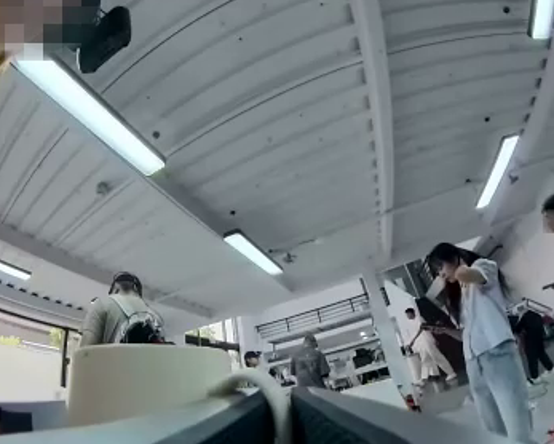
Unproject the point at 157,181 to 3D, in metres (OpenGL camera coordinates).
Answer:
(-1.042, 0.382, -2.022)

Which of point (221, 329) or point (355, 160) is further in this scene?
point (221, 329)

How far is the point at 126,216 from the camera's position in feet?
8.088

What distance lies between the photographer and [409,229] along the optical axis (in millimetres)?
3766

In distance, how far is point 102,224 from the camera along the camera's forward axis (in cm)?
245.8

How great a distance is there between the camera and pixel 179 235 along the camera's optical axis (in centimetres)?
290.9

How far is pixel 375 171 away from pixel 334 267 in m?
2.309

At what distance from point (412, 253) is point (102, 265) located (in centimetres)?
521.7

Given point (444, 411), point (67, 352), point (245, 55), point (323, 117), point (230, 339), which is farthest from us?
point (230, 339)

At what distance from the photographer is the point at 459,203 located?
3.344 m

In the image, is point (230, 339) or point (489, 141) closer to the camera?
point (489, 141)

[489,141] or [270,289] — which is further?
[270,289]

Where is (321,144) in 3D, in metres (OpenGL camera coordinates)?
(0.417, 0.740, -2.275)

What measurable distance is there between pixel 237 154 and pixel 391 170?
60.37 inches

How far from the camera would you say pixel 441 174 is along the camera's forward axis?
2.802 m

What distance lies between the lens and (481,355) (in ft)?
2.964

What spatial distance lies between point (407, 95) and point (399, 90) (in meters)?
0.107

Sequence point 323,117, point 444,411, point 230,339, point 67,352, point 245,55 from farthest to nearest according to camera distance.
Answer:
1. point 230,339
2. point 67,352
3. point 444,411
4. point 323,117
5. point 245,55

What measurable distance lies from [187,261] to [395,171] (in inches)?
117.96

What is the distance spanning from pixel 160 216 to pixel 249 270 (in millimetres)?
1809

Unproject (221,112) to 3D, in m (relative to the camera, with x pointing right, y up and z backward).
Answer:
(-0.435, 0.874, -1.867)

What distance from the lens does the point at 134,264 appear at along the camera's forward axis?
317.1cm

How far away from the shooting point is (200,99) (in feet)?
5.741
